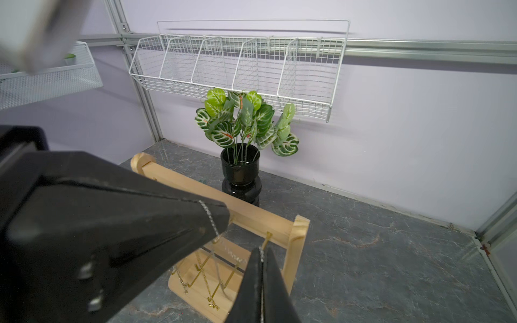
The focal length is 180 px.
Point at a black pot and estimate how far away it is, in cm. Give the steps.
Location: (241, 182)
Opposite edges: (223, 175), (258, 174)
Apparent size = sqrt((258 - 223)^2 + (175 - 174)^2) = 35 px
Physical size ≈ 7.9 cm
Distance = focal length * physical size / apparent size = 180 * 7.9 / 35 = 40.6 cm
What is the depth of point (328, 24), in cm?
40.5
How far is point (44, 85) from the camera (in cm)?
41.8
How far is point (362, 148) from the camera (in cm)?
50.7
